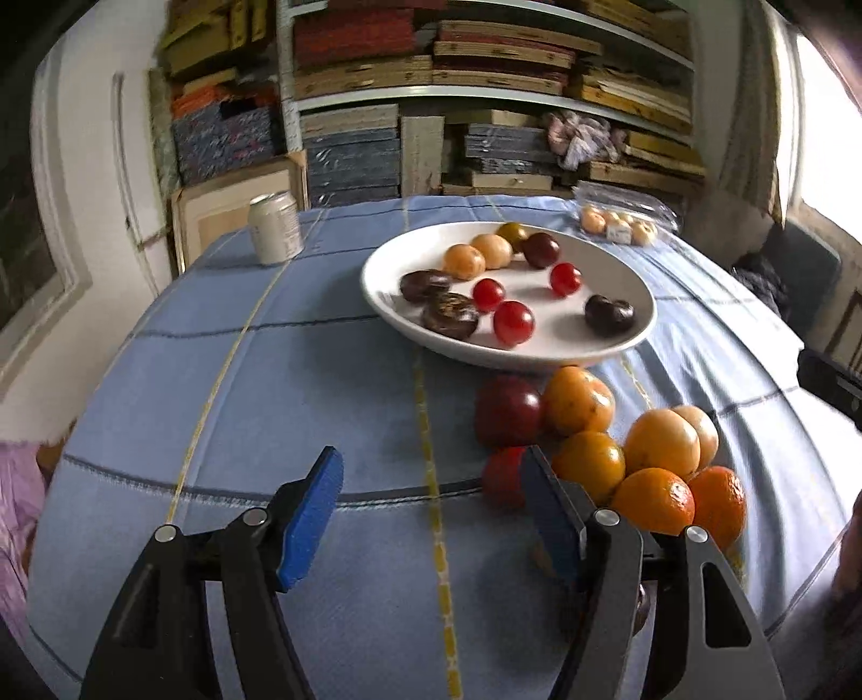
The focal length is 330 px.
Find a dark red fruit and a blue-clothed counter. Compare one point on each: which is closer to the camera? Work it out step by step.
Dark red fruit: pixel (507, 412), depth ≈ 15.8 cm
Blue-clothed counter: pixel (270, 388), depth ≈ 21.5 cm
Depths: 15.8 < 21.5
Answer: dark red fruit
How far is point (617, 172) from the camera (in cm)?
104.1
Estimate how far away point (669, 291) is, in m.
0.323
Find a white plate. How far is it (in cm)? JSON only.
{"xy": [620, 270], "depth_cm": 28.4}
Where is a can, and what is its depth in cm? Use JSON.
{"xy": [275, 229], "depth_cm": 34.9}
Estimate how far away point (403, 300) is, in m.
0.272
